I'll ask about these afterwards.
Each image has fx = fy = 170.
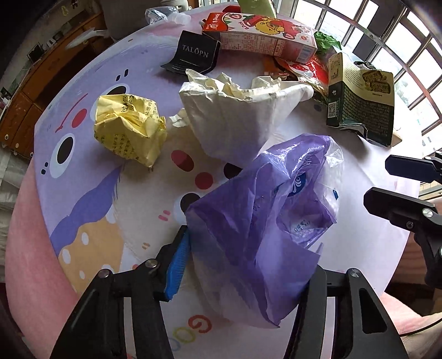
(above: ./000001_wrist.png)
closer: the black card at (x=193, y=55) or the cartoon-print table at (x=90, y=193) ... The cartoon-print table.
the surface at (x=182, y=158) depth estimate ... 12.1 cm.
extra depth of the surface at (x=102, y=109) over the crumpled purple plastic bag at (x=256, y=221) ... 2.4 cm.
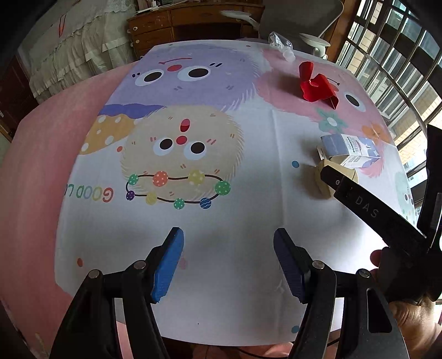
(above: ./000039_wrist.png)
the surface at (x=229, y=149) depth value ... 22.3 cm.
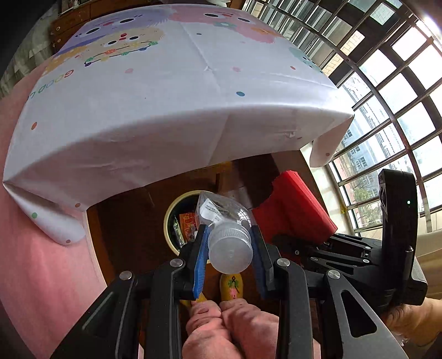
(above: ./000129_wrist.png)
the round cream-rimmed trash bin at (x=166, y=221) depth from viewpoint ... 51.8 cm.
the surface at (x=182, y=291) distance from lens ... 6.5 cm.
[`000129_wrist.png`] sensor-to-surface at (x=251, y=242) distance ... 10.7 cm.
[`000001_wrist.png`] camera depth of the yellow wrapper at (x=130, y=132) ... 9.6 cm.
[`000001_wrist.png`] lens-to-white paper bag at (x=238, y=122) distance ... 8.7 cm.
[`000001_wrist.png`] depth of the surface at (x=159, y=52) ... 16.0 cm.
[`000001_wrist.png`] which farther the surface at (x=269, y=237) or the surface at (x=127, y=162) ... The surface at (x=127, y=162).
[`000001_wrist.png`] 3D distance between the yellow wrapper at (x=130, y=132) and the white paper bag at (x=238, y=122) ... 7.2 cm.
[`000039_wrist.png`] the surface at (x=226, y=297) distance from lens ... 16.0 cm.
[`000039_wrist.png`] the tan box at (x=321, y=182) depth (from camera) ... 19.7 cm.
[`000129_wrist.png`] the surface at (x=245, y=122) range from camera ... 23.6 cm.
